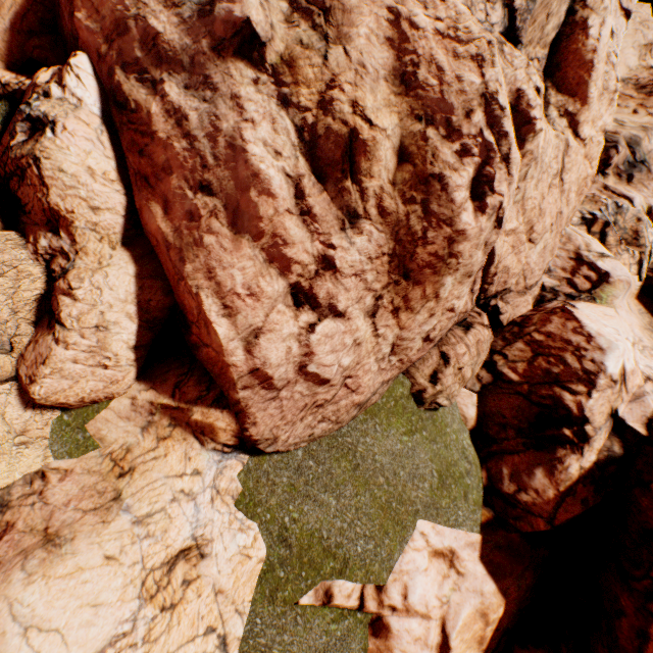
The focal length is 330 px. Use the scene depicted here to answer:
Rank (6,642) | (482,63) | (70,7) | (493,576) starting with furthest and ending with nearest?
(493,576), (70,7), (482,63), (6,642)

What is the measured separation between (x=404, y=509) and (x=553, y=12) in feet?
36.3

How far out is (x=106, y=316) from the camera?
5.22 m

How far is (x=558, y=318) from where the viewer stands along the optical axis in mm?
8211

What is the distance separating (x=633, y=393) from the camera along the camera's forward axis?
7.75 metres

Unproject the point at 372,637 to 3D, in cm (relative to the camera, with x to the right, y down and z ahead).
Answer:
(86, 574, 603)

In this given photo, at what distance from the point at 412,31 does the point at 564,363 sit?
725 cm

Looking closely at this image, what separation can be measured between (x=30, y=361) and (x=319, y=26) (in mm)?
6812

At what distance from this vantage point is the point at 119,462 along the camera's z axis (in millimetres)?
5387

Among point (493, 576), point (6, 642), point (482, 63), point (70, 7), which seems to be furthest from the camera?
point (493, 576)

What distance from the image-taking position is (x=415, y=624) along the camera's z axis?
6.05 m

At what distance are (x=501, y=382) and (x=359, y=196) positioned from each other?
19.4ft

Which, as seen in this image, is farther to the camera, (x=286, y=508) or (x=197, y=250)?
(x=286, y=508)

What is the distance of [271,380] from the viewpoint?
17.4 feet

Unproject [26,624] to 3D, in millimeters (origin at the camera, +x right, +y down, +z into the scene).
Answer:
(-3401, 3378, 3695)

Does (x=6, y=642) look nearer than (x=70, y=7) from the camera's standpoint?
Yes

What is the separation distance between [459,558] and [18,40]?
12.5 meters

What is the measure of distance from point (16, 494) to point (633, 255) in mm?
17306

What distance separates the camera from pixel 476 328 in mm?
8078

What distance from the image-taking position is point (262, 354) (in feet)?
16.6

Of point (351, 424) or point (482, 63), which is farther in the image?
point (351, 424)

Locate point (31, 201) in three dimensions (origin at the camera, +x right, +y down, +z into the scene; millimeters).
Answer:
(-4629, -1959, 5117)

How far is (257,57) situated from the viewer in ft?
15.5
